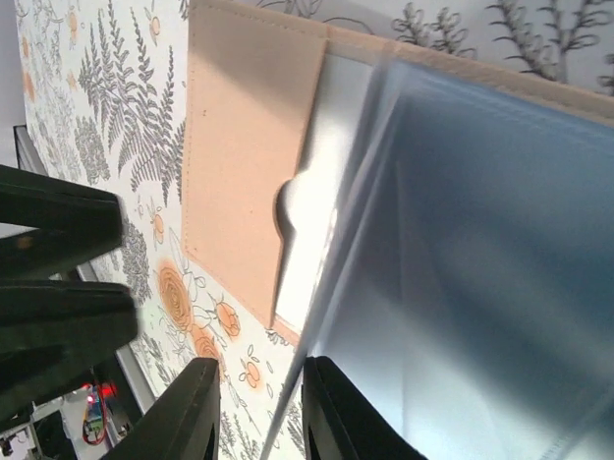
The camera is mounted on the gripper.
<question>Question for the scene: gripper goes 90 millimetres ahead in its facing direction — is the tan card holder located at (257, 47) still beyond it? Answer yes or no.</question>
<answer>No.</answer>
